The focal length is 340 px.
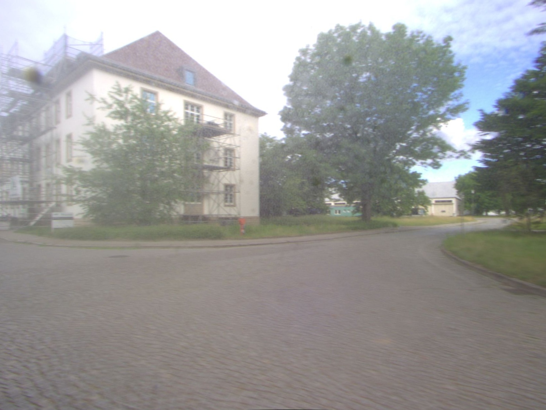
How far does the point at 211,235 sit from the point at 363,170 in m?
15.1

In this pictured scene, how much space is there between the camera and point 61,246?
16547 millimetres

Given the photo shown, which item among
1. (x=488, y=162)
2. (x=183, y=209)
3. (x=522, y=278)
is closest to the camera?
(x=522, y=278)

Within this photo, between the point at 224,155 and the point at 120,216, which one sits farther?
the point at 224,155

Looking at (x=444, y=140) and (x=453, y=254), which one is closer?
(x=453, y=254)

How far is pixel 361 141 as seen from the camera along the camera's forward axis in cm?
3129

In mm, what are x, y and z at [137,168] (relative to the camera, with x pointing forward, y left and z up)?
(21590, 8528, 2173)

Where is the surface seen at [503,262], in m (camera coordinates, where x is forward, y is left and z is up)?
(8.96, -6.37, -1.54)

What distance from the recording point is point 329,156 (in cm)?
2876

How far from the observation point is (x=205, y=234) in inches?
730

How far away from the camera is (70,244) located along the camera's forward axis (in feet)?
56.4

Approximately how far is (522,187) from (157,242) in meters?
18.2

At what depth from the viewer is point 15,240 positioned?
67.4 feet

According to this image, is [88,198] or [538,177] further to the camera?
[88,198]

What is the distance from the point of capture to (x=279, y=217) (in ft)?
148

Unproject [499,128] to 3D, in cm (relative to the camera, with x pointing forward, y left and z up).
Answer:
(1879, -1304, 420)

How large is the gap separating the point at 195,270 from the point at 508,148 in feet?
67.1

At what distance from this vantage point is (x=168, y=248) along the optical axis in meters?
15.4

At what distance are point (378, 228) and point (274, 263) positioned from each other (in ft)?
70.5

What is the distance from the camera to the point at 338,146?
31489 mm

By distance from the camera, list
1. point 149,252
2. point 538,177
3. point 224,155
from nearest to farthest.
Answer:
point 149,252
point 538,177
point 224,155

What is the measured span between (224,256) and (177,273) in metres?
3.20

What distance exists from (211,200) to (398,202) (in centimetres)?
3664
